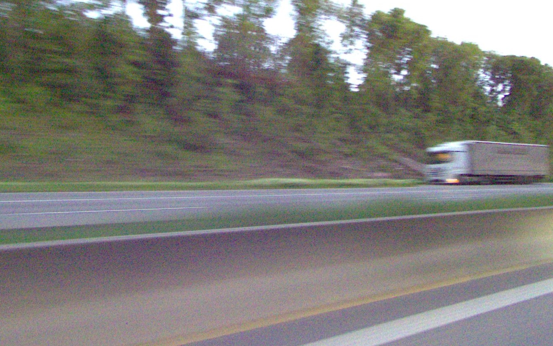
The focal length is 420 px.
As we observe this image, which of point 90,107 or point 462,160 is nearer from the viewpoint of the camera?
point 462,160

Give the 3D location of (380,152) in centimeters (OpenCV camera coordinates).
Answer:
(1466, -276, 6166)

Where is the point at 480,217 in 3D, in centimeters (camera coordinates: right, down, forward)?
(288, 60, 627)

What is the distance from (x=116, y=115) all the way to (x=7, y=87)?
11265 mm

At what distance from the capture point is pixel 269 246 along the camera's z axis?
4073 mm

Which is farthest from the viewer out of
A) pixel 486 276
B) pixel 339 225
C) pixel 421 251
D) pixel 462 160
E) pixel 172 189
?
pixel 462 160

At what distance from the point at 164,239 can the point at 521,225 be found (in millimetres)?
5911

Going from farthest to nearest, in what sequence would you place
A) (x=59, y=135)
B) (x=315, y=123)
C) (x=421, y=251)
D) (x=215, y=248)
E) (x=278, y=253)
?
(x=315, y=123), (x=59, y=135), (x=421, y=251), (x=278, y=253), (x=215, y=248)

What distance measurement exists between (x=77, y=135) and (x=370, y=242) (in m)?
40.3

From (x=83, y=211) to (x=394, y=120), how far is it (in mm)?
69713

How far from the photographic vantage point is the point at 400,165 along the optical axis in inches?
2371

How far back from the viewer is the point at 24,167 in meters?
31.2

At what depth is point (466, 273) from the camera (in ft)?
18.7

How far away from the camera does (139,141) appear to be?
42098 millimetres

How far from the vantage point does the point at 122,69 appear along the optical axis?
46570 millimetres

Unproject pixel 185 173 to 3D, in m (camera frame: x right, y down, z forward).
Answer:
(-8.57, 0.03, 38.69)

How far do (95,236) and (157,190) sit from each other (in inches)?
729

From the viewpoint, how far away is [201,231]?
12.2 ft

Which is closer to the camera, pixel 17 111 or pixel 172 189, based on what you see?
pixel 172 189

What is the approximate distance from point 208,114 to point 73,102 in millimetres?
17544

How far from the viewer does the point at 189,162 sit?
4135 cm

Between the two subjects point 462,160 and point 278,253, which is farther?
point 462,160

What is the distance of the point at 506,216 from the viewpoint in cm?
680
